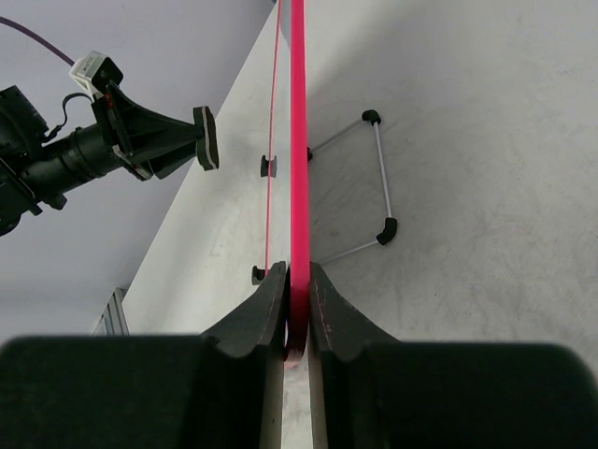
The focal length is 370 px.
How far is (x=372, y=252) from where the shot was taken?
0.336 metres

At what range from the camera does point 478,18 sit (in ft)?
1.095

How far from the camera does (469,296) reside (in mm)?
260

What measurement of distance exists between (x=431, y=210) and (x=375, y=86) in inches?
7.09

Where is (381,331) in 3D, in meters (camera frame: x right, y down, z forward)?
(0.018, 0.023, 0.082)

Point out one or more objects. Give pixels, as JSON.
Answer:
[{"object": "wire stand", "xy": [384, 178]}]

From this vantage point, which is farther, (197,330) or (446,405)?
(197,330)

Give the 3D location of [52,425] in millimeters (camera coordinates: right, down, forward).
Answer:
(-20, 16, 29)

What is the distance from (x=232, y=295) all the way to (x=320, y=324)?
0.410 m

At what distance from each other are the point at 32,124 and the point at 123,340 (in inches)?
18.29

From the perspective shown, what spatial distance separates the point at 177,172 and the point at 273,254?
442 mm

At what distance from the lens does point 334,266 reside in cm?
36.3

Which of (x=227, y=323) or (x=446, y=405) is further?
(x=227, y=323)

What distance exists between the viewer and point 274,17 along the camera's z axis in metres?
0.692

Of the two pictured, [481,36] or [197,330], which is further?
[197,330]

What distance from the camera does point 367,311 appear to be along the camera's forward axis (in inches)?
12.52

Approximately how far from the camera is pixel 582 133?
0.240m

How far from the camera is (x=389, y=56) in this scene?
40.8 centimetres
